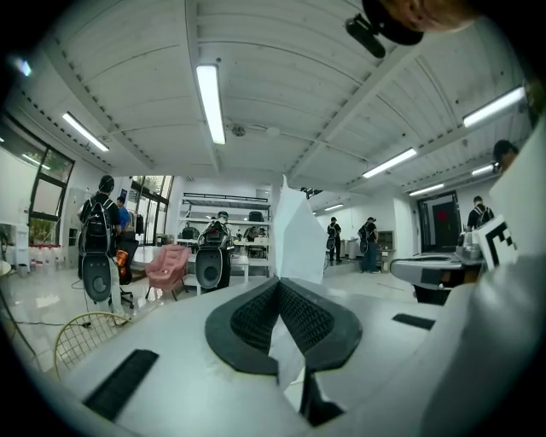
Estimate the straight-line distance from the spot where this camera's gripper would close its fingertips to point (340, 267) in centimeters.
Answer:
421.5

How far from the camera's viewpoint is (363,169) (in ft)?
9.367

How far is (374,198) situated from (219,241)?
198.54 inches

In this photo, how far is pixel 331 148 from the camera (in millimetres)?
2272

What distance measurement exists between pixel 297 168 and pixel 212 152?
6.206 ft

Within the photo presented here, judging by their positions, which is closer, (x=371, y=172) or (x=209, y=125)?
(x=209, y=125)

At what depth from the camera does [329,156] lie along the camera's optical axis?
2.526m

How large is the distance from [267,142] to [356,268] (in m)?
4.444

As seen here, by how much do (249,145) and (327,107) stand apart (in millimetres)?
1539

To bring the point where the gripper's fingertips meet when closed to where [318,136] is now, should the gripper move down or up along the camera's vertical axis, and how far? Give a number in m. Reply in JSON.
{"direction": "up", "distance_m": 1.447}

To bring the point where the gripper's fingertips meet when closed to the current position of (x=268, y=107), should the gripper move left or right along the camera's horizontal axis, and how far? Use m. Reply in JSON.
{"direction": "left", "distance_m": 0.122}

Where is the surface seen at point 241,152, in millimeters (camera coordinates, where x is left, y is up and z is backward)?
(739, 1370, -2522)

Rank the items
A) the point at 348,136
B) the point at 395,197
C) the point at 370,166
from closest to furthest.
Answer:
the point at 348,136 < the point at 370,166 < the point at 395,197

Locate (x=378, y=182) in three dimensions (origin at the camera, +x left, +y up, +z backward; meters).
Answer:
(-3.275, 1.103, -3.425)

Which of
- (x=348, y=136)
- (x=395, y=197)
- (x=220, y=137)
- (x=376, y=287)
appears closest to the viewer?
(x=220, y=137)

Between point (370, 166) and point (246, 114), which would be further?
point (370, 166)

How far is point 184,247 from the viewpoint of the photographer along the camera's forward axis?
210.3 cm

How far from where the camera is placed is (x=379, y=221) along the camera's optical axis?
12.387ft

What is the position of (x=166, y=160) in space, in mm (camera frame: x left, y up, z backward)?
(2712, 1398, -2450)

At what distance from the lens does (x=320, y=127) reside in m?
1.778

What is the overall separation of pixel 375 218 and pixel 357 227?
890 millimetres

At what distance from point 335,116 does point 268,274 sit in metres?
3.308

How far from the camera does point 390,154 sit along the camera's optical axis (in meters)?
2.071

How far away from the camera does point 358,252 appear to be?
443.3 centimetres

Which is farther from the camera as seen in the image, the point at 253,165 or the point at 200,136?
the point at 253,165

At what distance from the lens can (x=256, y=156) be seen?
268.8 cm

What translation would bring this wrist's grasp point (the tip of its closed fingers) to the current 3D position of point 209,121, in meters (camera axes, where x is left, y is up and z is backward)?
(0.839, 1.231, -1.161)
